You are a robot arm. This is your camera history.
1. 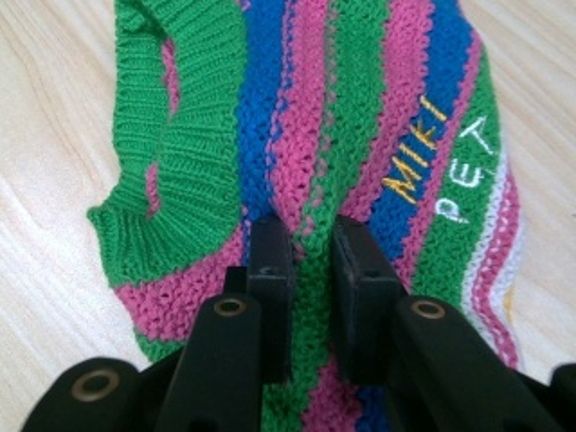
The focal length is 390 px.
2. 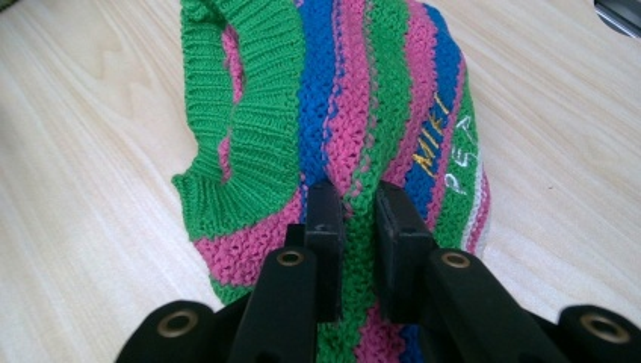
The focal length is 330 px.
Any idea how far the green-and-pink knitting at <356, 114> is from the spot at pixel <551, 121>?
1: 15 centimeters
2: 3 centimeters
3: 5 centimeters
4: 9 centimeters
1
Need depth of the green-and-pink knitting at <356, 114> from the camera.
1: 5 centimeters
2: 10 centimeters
2
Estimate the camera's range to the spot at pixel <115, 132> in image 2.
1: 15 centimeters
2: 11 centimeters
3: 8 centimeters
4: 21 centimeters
4
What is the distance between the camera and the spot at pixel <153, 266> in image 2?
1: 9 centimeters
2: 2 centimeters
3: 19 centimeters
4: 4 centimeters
3
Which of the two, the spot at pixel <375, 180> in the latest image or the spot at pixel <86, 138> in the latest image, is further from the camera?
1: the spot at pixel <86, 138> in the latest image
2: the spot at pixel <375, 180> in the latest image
1
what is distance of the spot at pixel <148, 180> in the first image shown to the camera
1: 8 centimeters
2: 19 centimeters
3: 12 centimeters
3
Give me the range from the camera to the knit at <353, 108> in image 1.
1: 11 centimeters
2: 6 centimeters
1
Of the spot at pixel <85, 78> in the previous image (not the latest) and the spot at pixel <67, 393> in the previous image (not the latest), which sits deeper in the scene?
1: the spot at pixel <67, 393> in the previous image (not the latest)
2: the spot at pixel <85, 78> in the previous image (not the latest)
2
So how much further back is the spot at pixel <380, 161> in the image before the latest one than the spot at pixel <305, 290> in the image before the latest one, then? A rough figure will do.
3 centimeters
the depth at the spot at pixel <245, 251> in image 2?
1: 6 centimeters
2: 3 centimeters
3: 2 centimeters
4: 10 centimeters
4
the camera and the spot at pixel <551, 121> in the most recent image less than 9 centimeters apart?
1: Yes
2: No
2
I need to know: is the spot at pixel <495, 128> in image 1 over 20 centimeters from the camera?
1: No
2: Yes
1
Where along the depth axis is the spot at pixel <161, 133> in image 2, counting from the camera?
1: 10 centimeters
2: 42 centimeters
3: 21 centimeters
3
